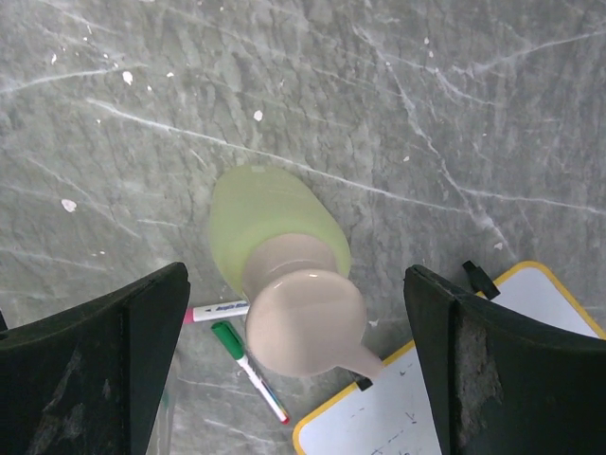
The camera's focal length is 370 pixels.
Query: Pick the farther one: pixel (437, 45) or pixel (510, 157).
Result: pixel (510, 157)
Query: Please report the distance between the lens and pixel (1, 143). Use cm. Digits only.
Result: 26.0
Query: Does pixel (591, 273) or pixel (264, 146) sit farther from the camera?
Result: pixel (591, 273)
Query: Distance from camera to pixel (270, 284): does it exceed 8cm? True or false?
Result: True
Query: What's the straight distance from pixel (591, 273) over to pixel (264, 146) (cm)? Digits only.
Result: 38.4
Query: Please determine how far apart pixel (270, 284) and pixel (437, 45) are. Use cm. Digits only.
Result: 25.7
